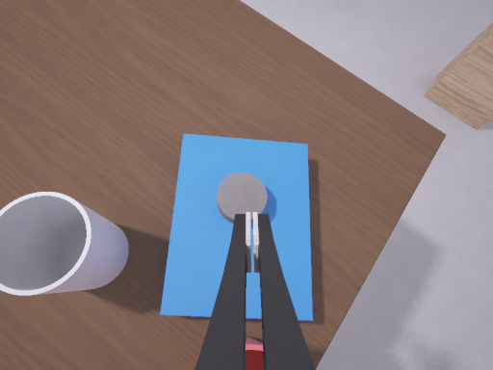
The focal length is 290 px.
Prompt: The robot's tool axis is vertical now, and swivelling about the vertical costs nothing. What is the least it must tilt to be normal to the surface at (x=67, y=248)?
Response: About 0 deg

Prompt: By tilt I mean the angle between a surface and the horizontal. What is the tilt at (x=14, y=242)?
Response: About 89 deg

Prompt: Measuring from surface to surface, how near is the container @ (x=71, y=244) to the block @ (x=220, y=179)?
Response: About 5 centimeters

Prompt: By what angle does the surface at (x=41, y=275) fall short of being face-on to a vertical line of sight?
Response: About 89 deg

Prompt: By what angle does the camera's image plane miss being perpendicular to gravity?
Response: About 19 deg

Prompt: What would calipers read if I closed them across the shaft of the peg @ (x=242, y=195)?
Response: About 5 centimeters

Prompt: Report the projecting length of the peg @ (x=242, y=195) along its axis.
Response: About 2 centimeters

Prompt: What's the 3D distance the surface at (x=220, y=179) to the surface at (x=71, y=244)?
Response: About 16 centimeters

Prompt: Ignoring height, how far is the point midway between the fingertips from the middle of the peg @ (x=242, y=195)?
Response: About 6 centimeters

